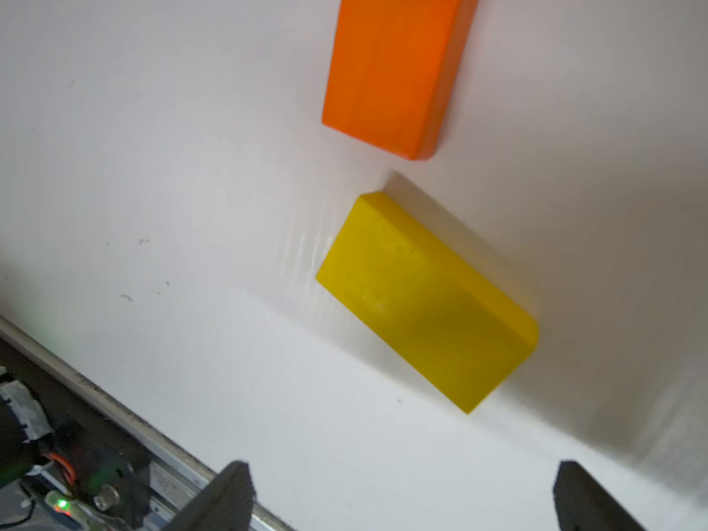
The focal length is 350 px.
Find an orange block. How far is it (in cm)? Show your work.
Position in the image: (392, 63)
Edges: (335, 35), (457, 70)
Apparent size = sqrt((457 - 335)^2 + (70 - 35)^2) = 127 px
Real size ≈ 3.1 cm
Distance = focal length * real size / apparent size = 350 * 3.1 / 127 = 8.5 cm
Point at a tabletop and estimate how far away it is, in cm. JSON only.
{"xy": [164, 194], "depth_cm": 13.3}
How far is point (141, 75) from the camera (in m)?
0.122
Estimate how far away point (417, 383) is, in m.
0.120
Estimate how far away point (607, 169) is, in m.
0.085
